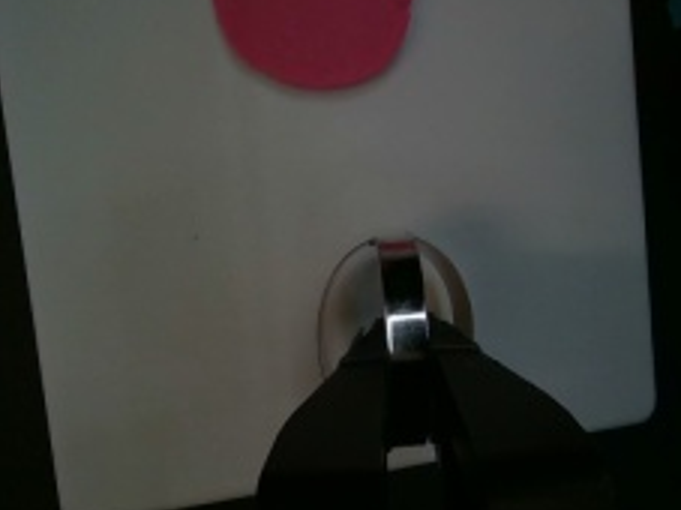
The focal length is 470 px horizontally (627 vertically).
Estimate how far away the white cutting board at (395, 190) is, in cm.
19.0
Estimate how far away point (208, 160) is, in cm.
18.4
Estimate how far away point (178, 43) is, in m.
0.180
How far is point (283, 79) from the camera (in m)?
0.183
